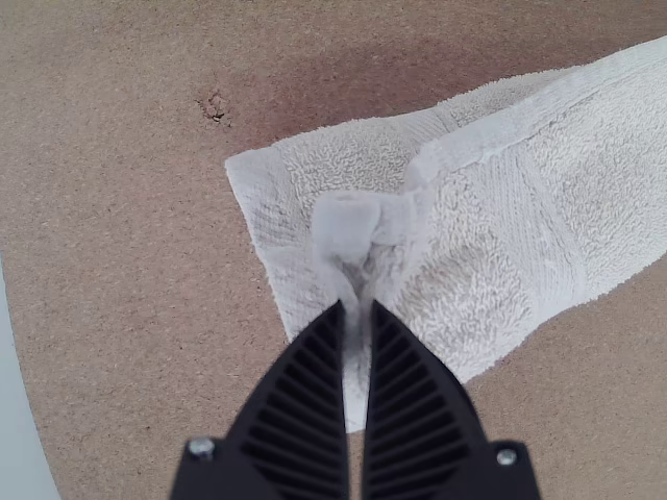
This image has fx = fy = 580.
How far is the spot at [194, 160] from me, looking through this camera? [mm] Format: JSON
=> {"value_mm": 234}
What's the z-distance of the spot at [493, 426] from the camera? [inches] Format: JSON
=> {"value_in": 9.6}
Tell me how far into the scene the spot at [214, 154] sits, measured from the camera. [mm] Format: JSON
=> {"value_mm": 235}
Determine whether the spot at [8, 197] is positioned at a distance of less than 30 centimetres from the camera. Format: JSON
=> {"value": true}
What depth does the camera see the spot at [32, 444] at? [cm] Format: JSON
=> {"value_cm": 21.3}
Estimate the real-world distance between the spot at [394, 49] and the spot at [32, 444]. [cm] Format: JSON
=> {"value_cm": 25.1}
